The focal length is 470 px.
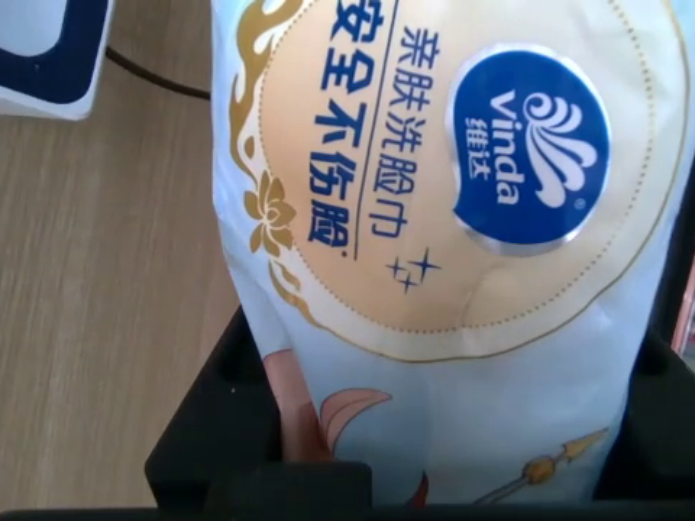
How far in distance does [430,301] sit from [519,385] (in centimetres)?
1.8

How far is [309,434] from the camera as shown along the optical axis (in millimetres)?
79

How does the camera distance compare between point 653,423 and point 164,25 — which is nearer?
point 653,423

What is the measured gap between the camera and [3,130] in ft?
0.68

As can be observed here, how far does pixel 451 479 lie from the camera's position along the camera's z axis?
73mm

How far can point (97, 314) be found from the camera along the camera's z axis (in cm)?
26.8

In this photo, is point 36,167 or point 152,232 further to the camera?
point 152,232

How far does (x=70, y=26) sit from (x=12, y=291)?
123 millimetres

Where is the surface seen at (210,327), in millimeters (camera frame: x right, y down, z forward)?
(-99, 49, 352)

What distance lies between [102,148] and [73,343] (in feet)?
0.34

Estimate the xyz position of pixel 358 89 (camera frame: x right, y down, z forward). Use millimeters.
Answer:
(2, -22, 62)

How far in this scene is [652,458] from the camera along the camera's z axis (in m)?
0.07

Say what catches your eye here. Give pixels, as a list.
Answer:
- pack (452, 217)

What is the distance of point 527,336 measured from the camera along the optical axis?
0.06 m

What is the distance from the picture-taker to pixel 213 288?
0.34 metres

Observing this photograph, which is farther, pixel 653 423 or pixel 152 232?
pixel 152 232

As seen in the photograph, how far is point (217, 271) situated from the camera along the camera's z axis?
34.2 cm

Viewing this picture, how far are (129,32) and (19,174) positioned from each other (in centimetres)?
8.8
